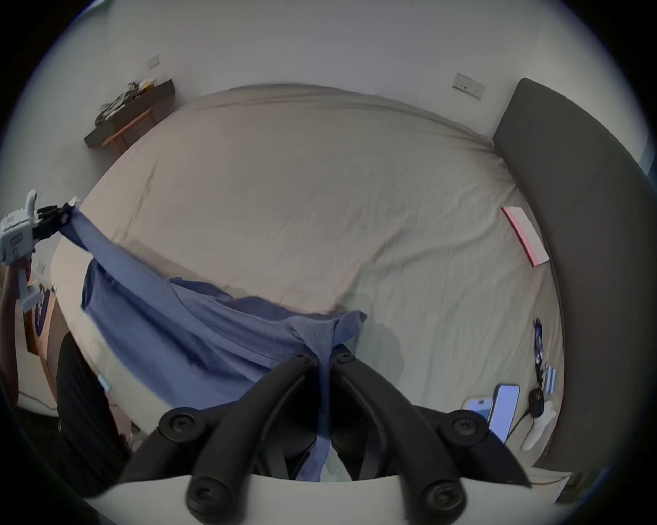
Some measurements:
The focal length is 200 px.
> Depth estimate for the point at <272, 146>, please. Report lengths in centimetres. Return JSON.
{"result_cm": 49.7}
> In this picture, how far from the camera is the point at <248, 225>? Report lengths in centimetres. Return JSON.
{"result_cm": 36.1}
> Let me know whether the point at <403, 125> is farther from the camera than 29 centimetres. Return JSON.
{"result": true}
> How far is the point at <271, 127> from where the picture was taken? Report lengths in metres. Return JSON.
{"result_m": 0.561}
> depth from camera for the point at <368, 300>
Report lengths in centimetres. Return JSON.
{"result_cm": 30.4}
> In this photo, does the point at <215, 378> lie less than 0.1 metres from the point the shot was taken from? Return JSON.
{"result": false}
